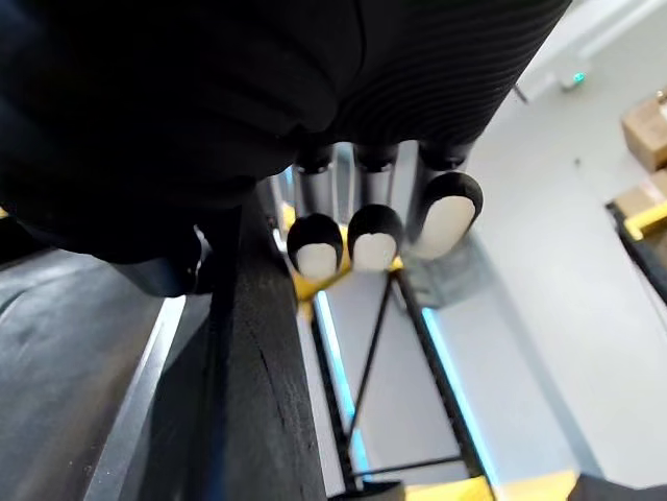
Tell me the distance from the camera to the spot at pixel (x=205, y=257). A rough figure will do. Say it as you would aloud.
eighty-eight millimetres
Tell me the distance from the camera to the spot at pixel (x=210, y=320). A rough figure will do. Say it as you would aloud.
sixty-seven millimetres
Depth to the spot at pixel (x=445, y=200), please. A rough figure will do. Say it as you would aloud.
ninety-three millimetres
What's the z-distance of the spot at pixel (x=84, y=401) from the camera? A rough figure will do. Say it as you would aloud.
one hundred fifty-one millimetres
